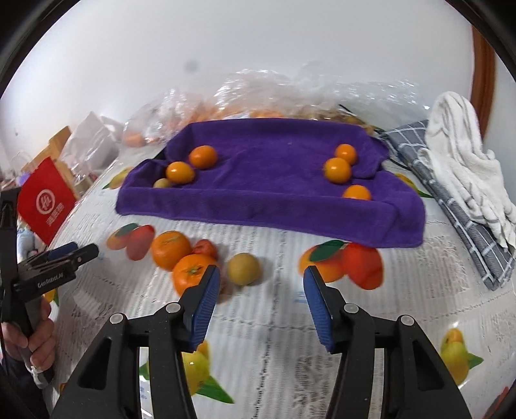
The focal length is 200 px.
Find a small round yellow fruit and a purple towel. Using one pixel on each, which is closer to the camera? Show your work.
Small round yellow fruit: at (244, 269), depth ≈ 15.4 cm
Purple towel: at (267, 179), depth ≈ 25.3 cm
Depths: 15.4 < 25.3
Closer to the camera: small round yellow fruit
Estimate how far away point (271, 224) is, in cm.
20.2
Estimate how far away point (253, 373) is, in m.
0.114
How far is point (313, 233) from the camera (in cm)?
19.5
